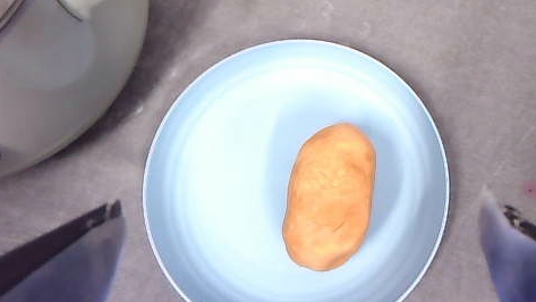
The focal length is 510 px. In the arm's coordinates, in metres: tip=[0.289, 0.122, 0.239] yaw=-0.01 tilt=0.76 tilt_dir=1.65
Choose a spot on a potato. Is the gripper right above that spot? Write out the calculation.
Potato: at (333, 173)
Where the gripper would land: (329, 292)
Error right in the picture ≈ 0.004 m
Error up in the picture ≈ 0.063 m
Picture right, in the arm's axes = (cos(yaw), sin(yaw)) = (cos(-0.01), sin(-0.01)) = (1.000, -0.010)
Picture up, in the arm's axes = (-sin(yaw), cos(yaw)) = (0.010, 1.000)
Move = error right × picture right + error up × picture up = 0.004 × (1.000, -0.010) + 0.063 × (0.010, 1.000) = (0.005, 0.063) m
Target = tip + move = (0.289, 0.122) + (0.005, 0.063) = (0.294, 0.185) m
Distance to move = √(0.005² + 0.063²) = 0.063 m
Lined up (within 0.02 m)? 0.063 ≥ 0.02, so no
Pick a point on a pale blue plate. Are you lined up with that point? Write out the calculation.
Pale blue plate: at (230, 139)
Where the gripper would land: (329, 292)
Error right in the picture ≈ -0.070 m
Error up in the picture ≈ 0.103 m
Picture right, in the arm's axes = (cos(yaw), sin(yaw)) = (cos(-0.01), sin(-0.01)) = (1.000, -0.010)
Picture up, in the arm's axes = (-sin(yaw), cos(yaw)) = (0.010, 1.000)
Move = error right × picture right + error up × picture up = -0.070 × (1.000, -0.010) + 0.103 × (0.010, 1.000) = (-0.069, 0.104) m
Target = tip + move = (0.289, 0.122) + (-0.069, 0.104) = (0.220, 0.226) m
Distance to move = √((-0.069)² + 0.104²) = 0.125 m
Lined up (within 0.02 m)? 0.125 ≥ 0.02, so no
